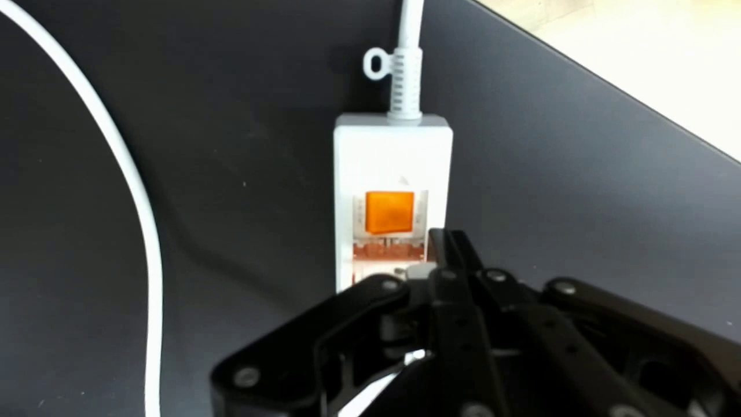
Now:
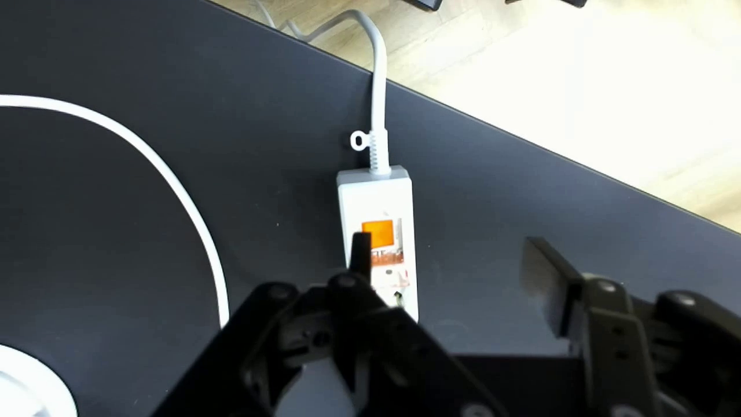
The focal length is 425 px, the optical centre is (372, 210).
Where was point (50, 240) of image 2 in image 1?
out of view
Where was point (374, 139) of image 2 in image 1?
[401, 61]
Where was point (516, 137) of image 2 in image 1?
[618, 90]
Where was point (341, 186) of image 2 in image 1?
[340, 130]
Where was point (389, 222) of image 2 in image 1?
[408, 196]
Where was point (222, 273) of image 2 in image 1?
[161, 246]
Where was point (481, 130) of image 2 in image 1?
[566, 71]
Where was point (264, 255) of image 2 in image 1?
[224, 227]
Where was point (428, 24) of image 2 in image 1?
out of view
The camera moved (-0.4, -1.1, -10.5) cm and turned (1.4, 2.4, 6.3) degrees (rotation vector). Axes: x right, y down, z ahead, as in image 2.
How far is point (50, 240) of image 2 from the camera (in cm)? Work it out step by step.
In image 1: out of view, so can't triangulate
Depth ≈ 31.1 cm
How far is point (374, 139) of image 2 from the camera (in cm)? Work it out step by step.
In image 1: (401, 61)
Lens distortion: small
With the camera's turn undone = (401, 61) rotated by (-1.4, -2.4, -6.3) degrees = (367, 71)
Shift in y = 71 - 139 = -68 px
Pixels from centre = 71 - 210 = -139 px
Depth = (focal length * move down - pixels from centre * move ahead) / shift = (425 * (-1.1) - (-139) * (-10.5)) / (-68) = (-467.5 - 1459.5) / (-68) = -1927 / (-68) = 28.3 cm
